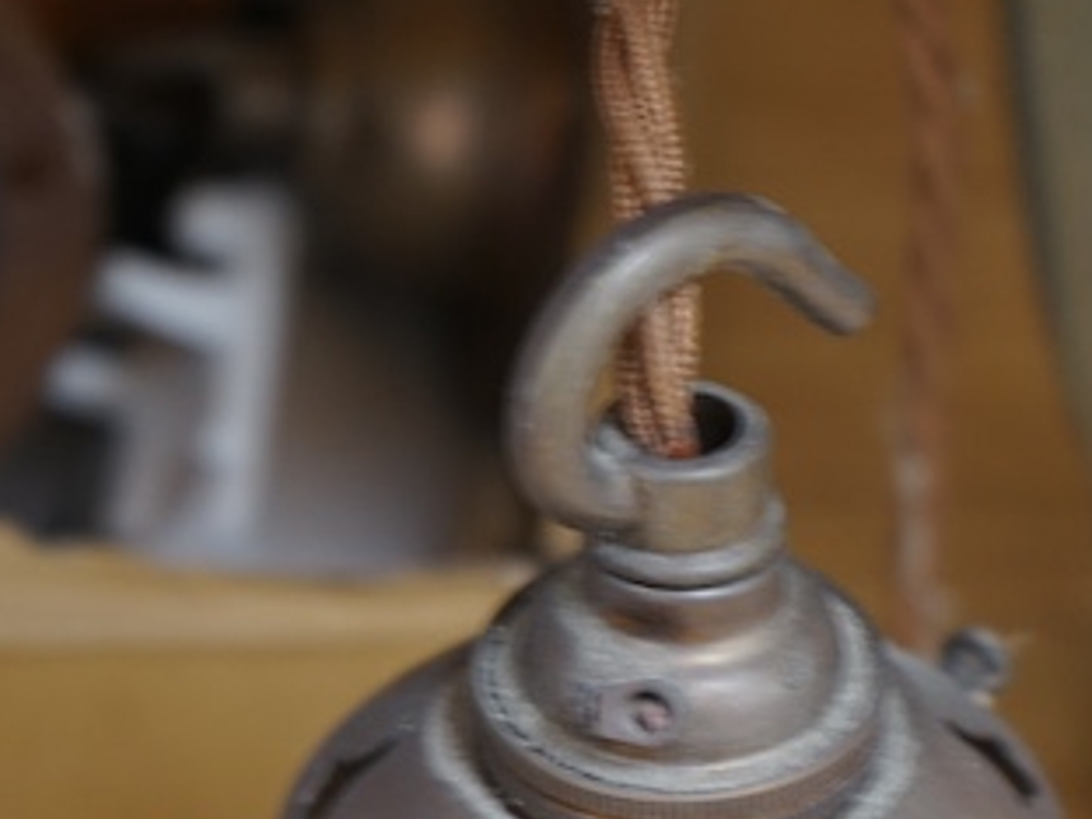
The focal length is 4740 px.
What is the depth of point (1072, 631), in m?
0.595
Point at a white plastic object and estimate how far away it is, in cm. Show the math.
Position in the image: (194, 376)
Endpoints: (166, 558), (222, 187)
Size in pixels = √((222 − 166)² + (558 − 187)²) = 375 px
Actual size ≈ 4.4 cm
Depth = focal length × actual size ÷ size in pixels = 4740 × 4.4 ÷ 375 = 55.6 cm
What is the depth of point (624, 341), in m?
0.351
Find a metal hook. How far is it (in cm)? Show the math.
Position in the image: (617, 306)
Endpoints: (509, 467), (785, 211)
Size in pixels = √((785 − 509)² + (467 − 211)²) = 376 px
Actual size ≈ 2.7 cm
Depth = focal length × actual size ÷ size in pixels = 4740 × 2.7 ÷ 376 = 34.0 cm
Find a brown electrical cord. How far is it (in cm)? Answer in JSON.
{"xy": [666, 152], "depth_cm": 36.2}
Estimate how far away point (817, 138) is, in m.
0.687
